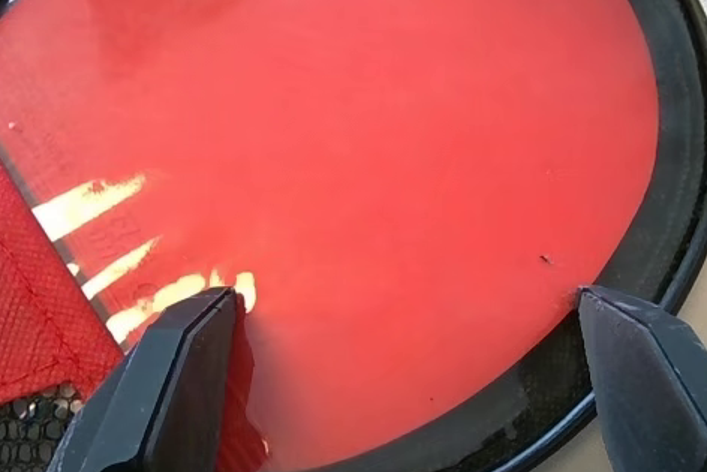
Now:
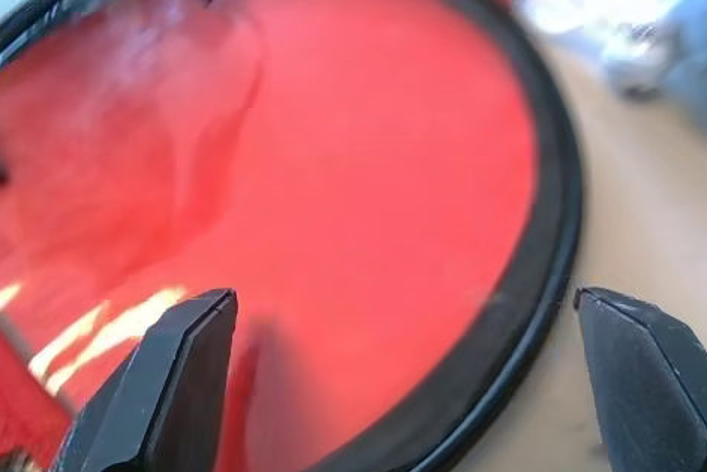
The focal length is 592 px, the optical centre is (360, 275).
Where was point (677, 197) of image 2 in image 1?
out of view
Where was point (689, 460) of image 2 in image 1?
on the gripper
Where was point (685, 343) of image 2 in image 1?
on the gripper
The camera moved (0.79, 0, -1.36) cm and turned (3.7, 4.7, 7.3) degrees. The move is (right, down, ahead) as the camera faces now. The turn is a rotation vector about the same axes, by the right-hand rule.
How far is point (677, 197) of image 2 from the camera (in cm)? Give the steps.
Same point in image 1: out of view, so can't triangulate
Depth: about 15.6 cm
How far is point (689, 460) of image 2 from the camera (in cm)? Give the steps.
Same point in image 1: it moves with the camera, so can't triangulate
Depth: about 7.8 cm
